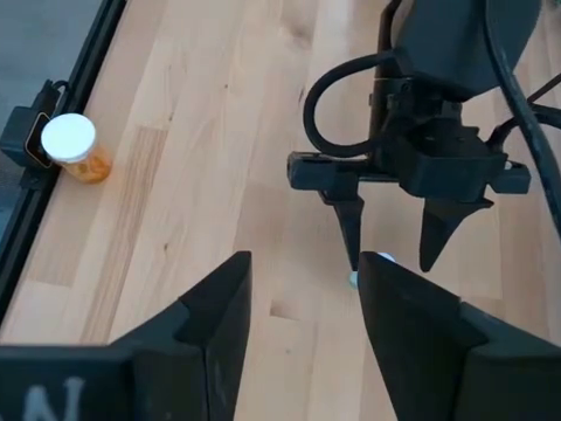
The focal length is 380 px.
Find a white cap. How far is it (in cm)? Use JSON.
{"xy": [69, 133], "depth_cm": 33.4}
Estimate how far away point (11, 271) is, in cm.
35.4
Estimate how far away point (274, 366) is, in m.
0.349
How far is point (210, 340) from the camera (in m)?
0.065
